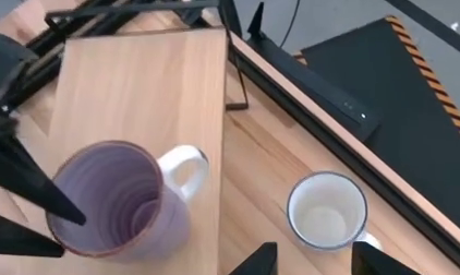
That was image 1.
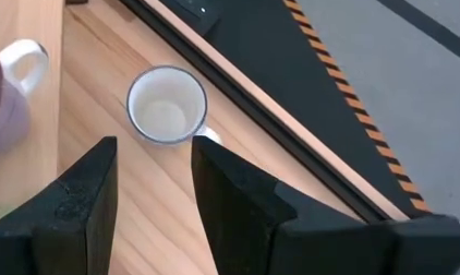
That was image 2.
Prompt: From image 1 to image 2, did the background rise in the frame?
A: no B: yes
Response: B

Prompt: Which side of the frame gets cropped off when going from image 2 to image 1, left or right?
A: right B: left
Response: A

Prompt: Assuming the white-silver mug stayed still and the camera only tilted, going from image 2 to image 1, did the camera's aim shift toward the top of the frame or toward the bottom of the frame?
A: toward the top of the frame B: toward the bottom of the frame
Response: A

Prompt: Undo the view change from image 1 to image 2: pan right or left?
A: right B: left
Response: B

